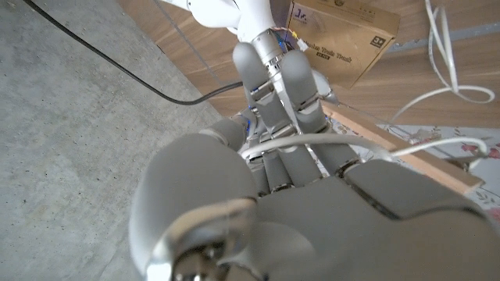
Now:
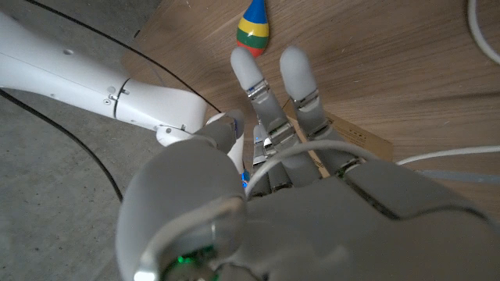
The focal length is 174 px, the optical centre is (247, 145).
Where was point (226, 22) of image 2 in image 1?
out of view
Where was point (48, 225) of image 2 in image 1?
[99, 161]
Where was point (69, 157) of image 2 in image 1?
[95, 102]
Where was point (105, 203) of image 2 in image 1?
[137, 140]
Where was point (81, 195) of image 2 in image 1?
[116, 135]
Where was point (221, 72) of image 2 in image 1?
out of view
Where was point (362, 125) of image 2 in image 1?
[372, 1]
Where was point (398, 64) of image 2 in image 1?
out of view
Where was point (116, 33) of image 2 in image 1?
out of view
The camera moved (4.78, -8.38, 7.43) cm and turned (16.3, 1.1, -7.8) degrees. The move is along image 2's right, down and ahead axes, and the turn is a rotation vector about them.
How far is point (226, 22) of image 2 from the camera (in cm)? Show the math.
In image 1: out of view, so can't triangulate
Estimated depth ≈ 33.9 cm
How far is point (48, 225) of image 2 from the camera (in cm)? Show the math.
In image 1: (99, 161)
Lens distortion: small, but non-square pixels can throw off triangulation
Estimated depth ≈ 62.6 cm
